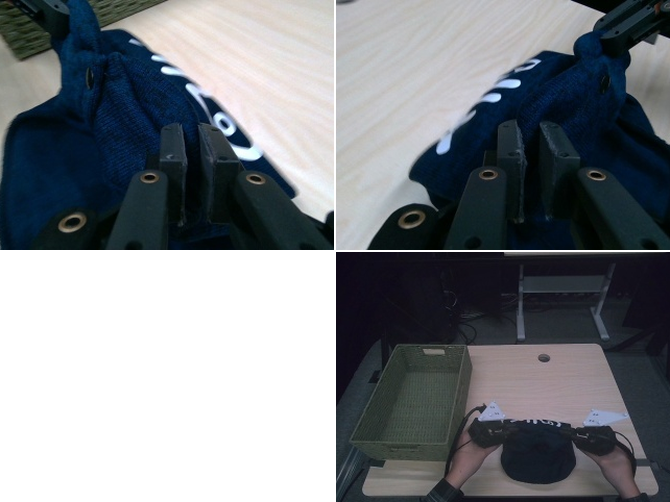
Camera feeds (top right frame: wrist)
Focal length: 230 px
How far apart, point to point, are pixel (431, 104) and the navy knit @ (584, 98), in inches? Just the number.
6.7

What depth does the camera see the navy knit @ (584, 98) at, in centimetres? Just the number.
12.2

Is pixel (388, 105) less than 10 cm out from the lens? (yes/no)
no

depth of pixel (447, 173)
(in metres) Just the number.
0.113

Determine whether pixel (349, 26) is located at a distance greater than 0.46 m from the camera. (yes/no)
no

